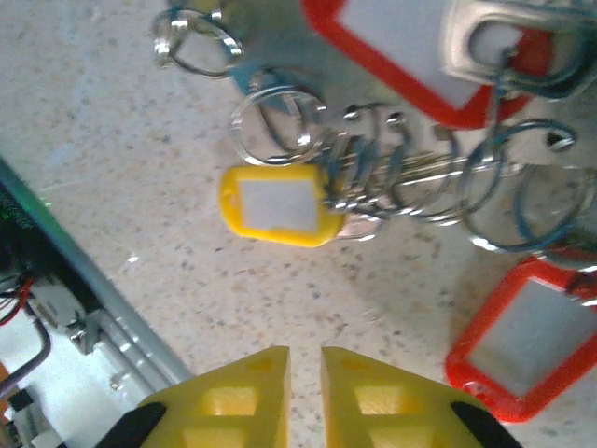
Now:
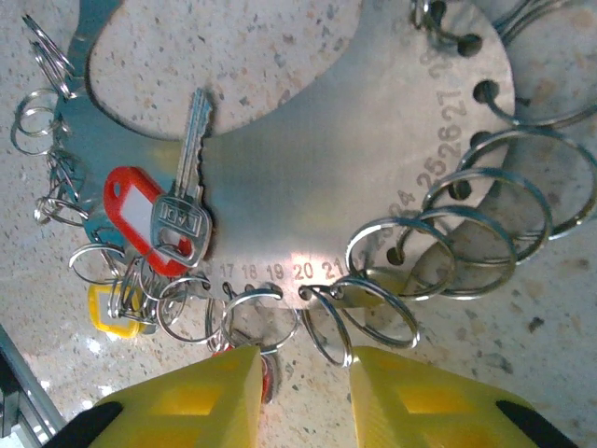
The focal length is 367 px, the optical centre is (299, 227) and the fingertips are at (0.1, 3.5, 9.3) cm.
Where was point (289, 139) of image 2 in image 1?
out of view
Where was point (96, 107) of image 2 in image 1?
out of view
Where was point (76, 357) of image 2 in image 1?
[186, 274]
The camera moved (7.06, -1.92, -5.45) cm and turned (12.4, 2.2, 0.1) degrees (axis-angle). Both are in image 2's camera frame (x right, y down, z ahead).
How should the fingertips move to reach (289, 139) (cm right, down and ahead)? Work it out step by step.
In image 1: out of view, so can't triangulate
Depth ~ 9.6 cm
Right of the camera = (x - centre x) * depth / focal length = (289 - 299) * 9.6 / 367 = -0.3 cm
Down from the camera = (y - centre y) * depth / focal length = (139 - 227) * 9.6 / 367 = -2.3 cm
Offset = (right, down, depth) - fingertips = (-0.3, -2.3, 9.6) - (0.1, 3.5, 9.3) = (-0.4, -5.8, 0.3) cm
If I closed now, would that point be between the fingertips? no
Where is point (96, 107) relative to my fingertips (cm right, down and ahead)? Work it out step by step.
In image 1: out of view, so can't triangulate
Depth ~ 14.1 cm
Right of the camera = (x - centre x) * depth / focal length = (96 - 299) * 14.1 / 367 = -7.8 cm
Down from the camera = (y - centre y) * depth / focal length = (107 - 227) * 14.1 / 367 = -4.6 cm
Offset = (right, down, depth) - fingertips = (-7.8, -4.6, 14.1) - (0.1, 3.5, 9.3) = (-7.9, -8.1, 4.8) cm
If I closed now, would that point be between the fingertips? no
